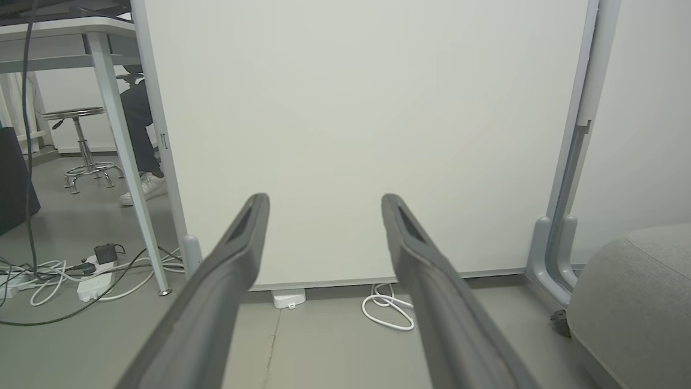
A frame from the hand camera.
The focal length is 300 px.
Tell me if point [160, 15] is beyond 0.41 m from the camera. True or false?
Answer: true
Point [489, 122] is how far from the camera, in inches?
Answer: roughly 27.7 in
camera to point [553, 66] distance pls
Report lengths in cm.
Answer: roughly 66.7 cm
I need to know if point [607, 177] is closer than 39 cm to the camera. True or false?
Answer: false
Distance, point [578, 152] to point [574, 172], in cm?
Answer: roughly 5.3 cm
